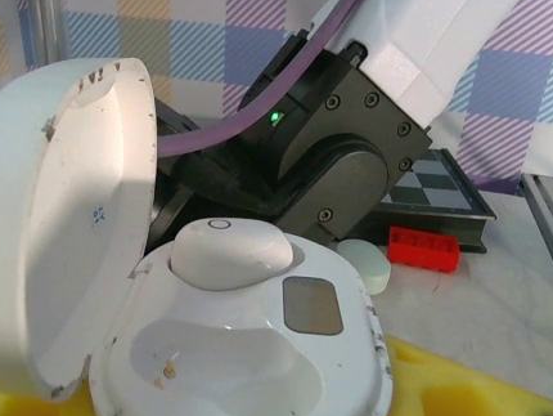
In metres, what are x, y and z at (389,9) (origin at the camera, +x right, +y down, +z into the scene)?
(0.044, -0.078, 0.196)

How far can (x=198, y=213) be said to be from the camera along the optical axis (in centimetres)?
21.9

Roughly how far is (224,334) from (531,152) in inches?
29.03

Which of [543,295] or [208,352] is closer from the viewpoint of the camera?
[208,352]

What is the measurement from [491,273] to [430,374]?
1.537 ft

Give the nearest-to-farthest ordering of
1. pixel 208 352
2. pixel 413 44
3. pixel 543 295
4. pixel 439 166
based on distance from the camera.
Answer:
1. pixel 208 352
2. pixel 413 44
3. pixel 543 295
4. pixel 439 166

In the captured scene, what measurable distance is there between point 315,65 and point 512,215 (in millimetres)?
485

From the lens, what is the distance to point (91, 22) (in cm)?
76.1

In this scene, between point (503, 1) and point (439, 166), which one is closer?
point (503, 1)

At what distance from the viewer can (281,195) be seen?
203 millimetres

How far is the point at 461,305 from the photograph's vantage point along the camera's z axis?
0.456 metres

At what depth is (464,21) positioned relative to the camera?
20.4 centimetres

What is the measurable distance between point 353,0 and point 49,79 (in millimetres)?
178

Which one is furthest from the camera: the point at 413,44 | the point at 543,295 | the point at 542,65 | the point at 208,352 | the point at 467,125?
the point at 467,125

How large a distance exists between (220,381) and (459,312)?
0.425m

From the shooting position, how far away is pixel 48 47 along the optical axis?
0.764 meters

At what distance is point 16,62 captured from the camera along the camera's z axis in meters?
0.734

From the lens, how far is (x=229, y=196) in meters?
0.204

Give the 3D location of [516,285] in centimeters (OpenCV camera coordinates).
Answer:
(22.2, 7.1, 48.9)

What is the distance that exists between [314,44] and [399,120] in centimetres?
4.6

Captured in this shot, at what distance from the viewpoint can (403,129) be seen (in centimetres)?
21.1

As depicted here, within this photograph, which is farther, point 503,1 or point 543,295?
point 543,295

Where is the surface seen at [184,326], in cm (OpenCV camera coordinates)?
(-1.3, 1.6, 7.0)
